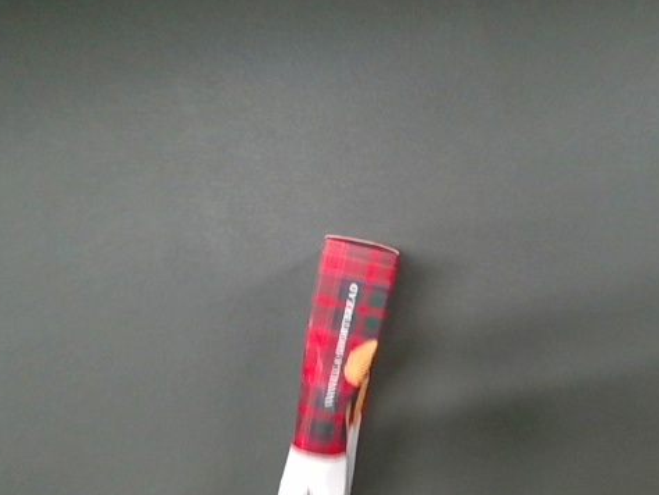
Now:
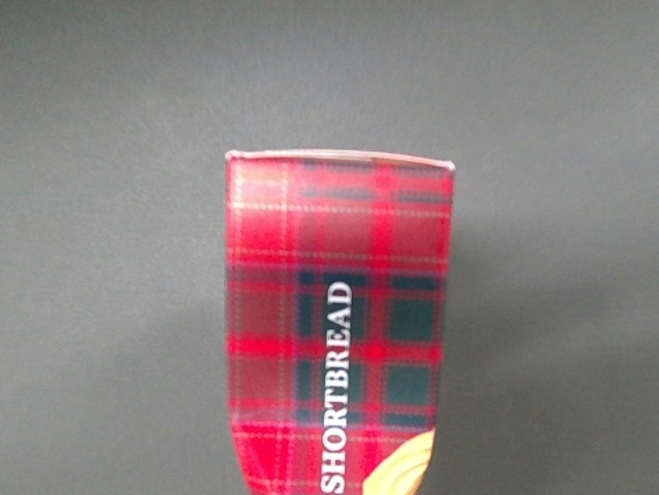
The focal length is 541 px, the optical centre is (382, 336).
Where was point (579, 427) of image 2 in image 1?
[505, 373]
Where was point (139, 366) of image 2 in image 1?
[155, 300]
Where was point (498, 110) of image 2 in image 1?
[453, 116]
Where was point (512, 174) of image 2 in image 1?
[461, 166]
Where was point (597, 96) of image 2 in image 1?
[530, 110]
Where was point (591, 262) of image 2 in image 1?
[520, 240]
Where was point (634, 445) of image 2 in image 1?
[549, 391]
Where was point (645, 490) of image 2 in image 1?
[557, 428]
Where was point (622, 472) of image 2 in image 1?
[539, 412]
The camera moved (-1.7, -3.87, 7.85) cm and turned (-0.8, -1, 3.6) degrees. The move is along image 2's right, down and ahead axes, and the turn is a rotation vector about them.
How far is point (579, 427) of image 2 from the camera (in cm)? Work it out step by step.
Match in image 1: (505, 373)
Lens distortion: small
Without the rotation = (505, 373) rotated by (0.8, 1, -3.6) degrees = (517, 357)
Disparity in y = 357 - 427 = -70 px
Pixels from centre = 357 - 336 = 21 px
Depth = (focal length × move down - pixels from centre × move ahead) / disparity = (541 × (-3.87) - 21 × 7.85) / (-70) = (-2093.67 - 164.85) / (-70) = -2258.52 / (-70) = 32.3 cm
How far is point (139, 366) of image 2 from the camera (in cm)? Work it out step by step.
Match in image 1: (155, 300)
Lens distortion: small
Without the rotation = (155, 300) rotated by (0.8, 1, -3.6) degrees = (164, 307)
Disparity in y = 307 - 366 = -59 px
Pixels from centre = 307 - 336 = -29 px
Depth = (focal length × move down - pixels from centre × move ahead) / disparity = (541 × (-3.87) - (-29) × 7.85) / (-59) = (-2093.67 - (-227.65)) / (-59) = -1866.02 / (-59) = 31.6 cm
